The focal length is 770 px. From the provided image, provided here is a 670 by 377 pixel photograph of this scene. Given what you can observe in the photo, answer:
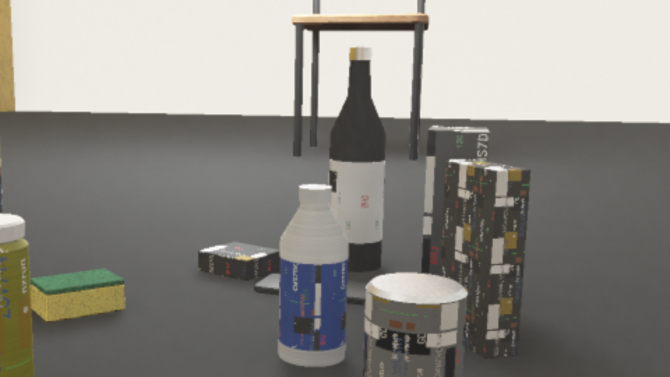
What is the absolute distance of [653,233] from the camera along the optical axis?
54.51 inches

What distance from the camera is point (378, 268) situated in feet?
3.518

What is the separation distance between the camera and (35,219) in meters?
1.351

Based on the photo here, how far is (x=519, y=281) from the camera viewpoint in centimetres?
74.0

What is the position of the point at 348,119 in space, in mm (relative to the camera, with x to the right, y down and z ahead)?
(16, -92, 1034)

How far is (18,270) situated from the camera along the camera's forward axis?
1.800ft

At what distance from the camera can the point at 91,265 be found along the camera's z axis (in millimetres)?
1033

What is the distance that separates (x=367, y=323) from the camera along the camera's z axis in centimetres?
57.1

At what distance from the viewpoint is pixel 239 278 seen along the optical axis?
3.249 ft

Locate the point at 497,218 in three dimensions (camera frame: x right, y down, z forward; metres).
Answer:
(0.147, 0.028, 0.721)

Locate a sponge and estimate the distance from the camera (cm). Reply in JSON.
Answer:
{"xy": [77, 295], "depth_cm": 80.4}
